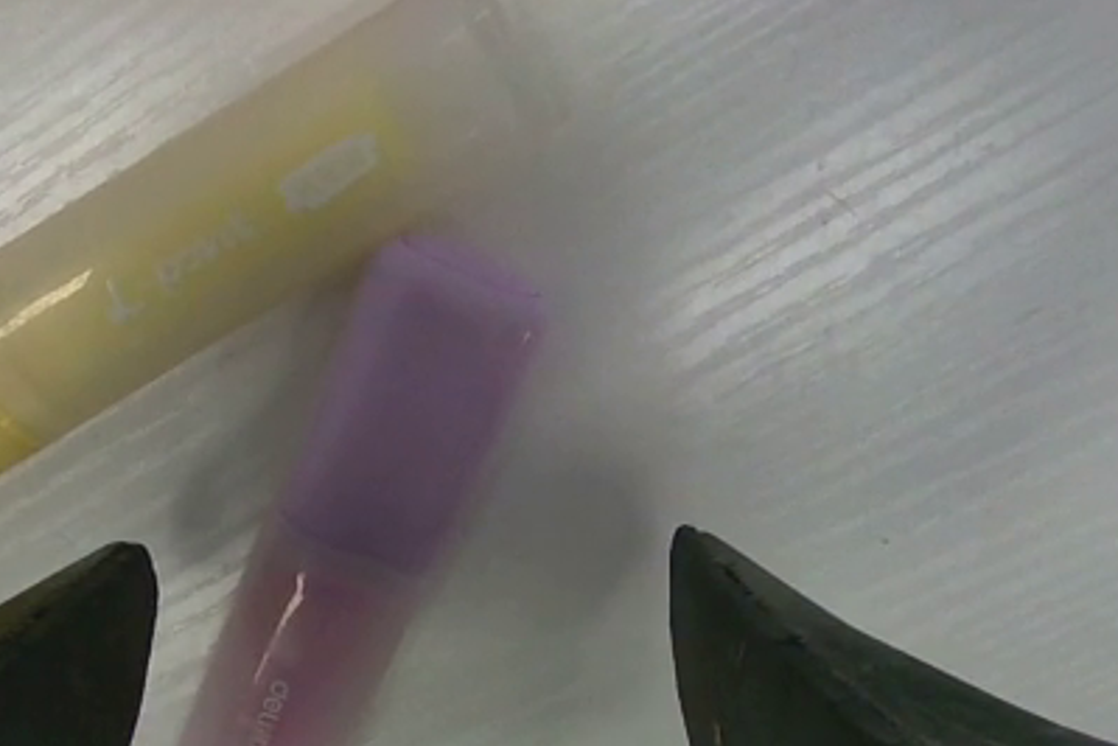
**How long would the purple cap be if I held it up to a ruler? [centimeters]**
Approximately 4.1 cm

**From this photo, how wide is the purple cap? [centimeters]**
Approximately 2.2 cm

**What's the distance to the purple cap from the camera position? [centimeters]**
Approximately 13.5 cm

